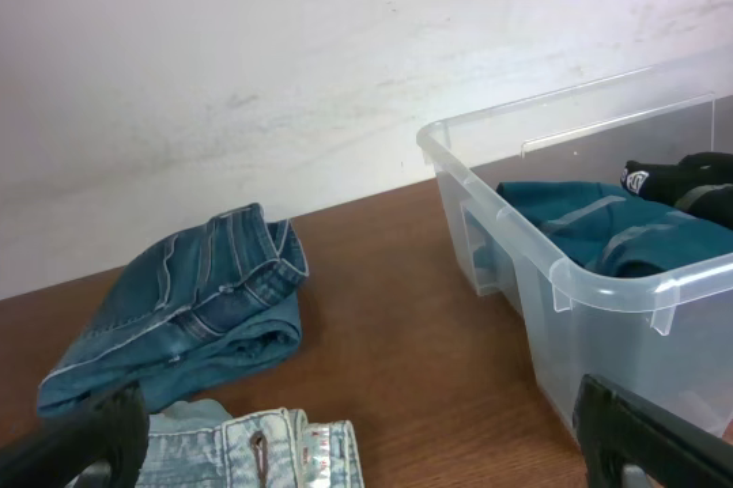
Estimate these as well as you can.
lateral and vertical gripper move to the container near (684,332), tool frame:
13.5 centimetres right, 4.2 centimetres down
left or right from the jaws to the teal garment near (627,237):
Right
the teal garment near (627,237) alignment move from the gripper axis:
16.6 centimetres right, 4.5 centimetres down
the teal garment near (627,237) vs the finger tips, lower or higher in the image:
Higher
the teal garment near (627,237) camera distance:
27.6 centimetres
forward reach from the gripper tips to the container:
7.8 centimetres
